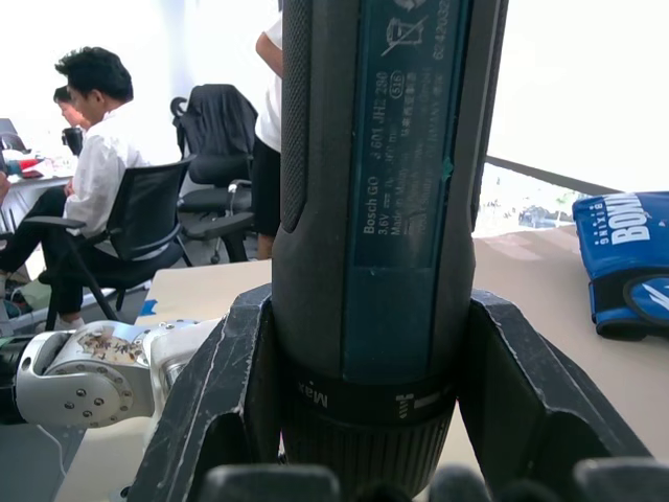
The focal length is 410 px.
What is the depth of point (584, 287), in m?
0.55
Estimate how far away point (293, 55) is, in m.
0.06
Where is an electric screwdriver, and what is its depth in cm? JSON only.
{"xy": [391, 78], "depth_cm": 5.7}
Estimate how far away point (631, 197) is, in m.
0.56
